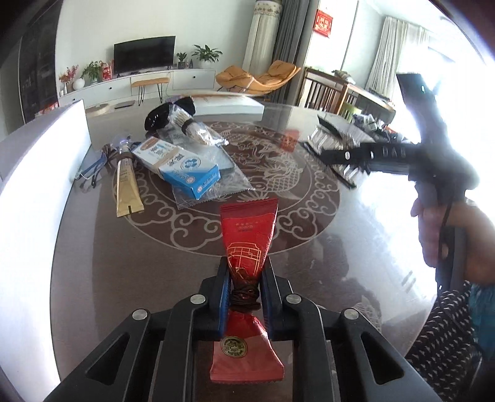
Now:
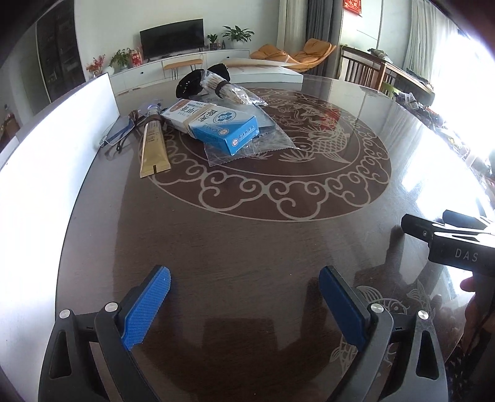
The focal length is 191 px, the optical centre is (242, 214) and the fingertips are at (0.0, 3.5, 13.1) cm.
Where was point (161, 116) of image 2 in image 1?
[132, 154]
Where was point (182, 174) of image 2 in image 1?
[154, 216]
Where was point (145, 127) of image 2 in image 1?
[118, 164]
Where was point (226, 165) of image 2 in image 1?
[192, 208]
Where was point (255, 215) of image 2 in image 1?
[218, 253]
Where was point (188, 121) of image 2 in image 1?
[158, 165]
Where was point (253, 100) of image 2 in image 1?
[215, 139]
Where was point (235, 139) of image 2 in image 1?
[199, 186]
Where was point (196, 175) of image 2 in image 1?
[167, 216]
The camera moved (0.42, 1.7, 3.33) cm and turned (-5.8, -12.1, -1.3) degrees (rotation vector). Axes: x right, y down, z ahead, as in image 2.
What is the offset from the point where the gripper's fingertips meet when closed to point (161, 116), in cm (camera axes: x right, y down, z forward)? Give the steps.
In image 1: (132, 154)
Lens distortion: too large to triangulate
Depth: about 21.0 cm
Right of the camera: about -10.7 cm
Down from the camera: about -12.9 cm
Offset = (right, down, depth) - fingertips = (-10.7, -12.9, 21.0) - (0.0, 3.5, 13.1) = (-10.7, -16.4, 7.9) cm
Would closing now pinch that exact spot? no
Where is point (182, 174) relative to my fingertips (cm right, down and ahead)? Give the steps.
In image 1: (154, 216)
Lens distortion: small
Without the rotation = (154, 216) rotated by (5.8, 12.1, 1.3) degrees = (199, 196)
Disparity in y = 196 - 174 = 22 px
Pixels from centre = 196 - 214 = -18 px
Depth = (focal length * move down - pixels from centre * move ahead) / disparity = (191 * 1.7 - (-18) * 3.33) / 22 = (324.7 - (-59.94)) / 22 = 384.64 / 22 = 17.5 cm
Right of the camera: about -5.8 cm
Down from the camera: about -3.8 cm
Offset = (right, down, depth) - fingertips = (-5.8, -3.8, 17.5) - (0.0, 3.5, 13.1) = (-5.8, -7.3, 4.4) cm
Would closing now pinch that exact spot? no
